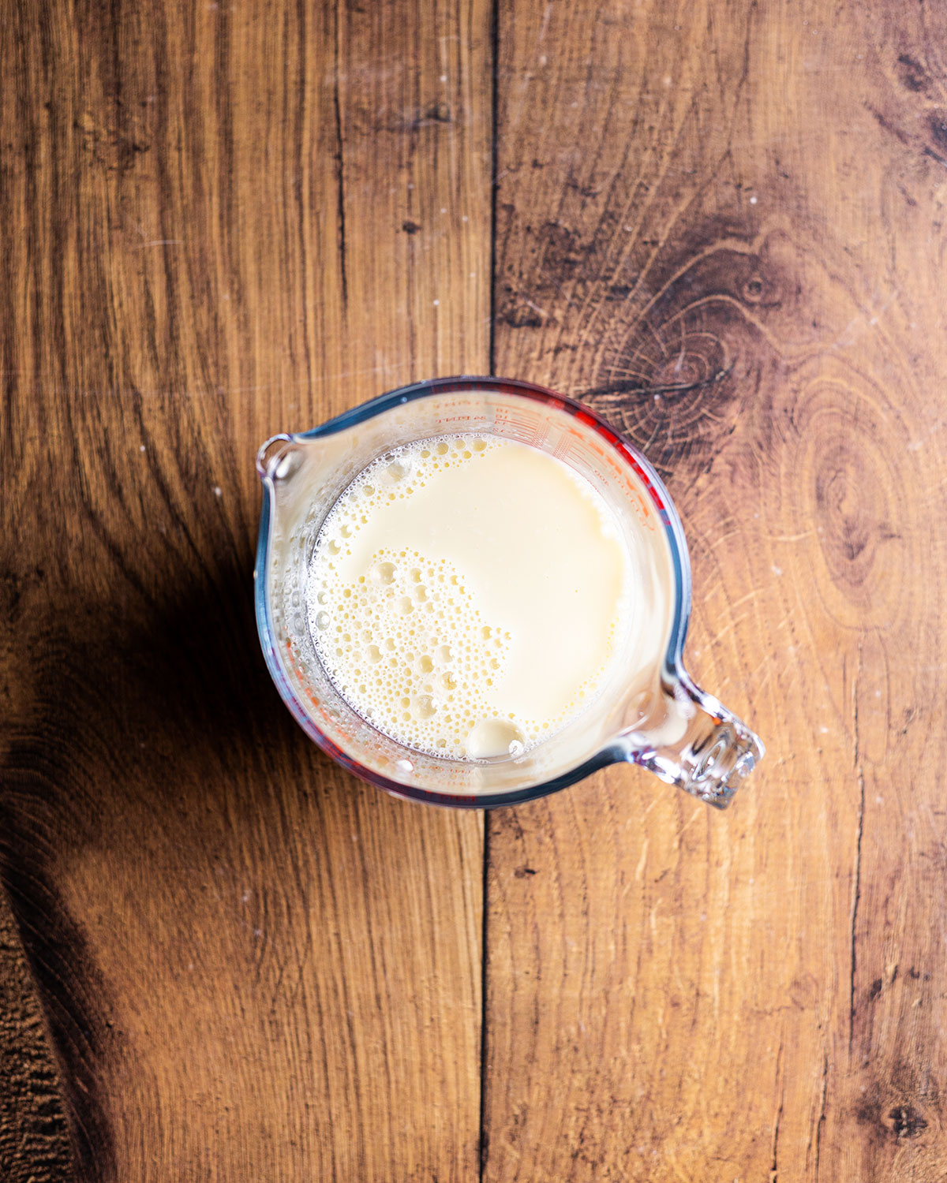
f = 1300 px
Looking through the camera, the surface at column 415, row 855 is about forty-two centimetres away.
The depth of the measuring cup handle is thirty-four centimetres.
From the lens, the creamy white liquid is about thirty-seven centimetres away.
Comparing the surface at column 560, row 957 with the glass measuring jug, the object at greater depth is the surface at column 560, row 957.
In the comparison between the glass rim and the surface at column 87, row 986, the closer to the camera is the glass rim.
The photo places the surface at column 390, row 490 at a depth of thirty-eight centimetres.
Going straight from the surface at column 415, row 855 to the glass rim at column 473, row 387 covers fifteen centimetres.
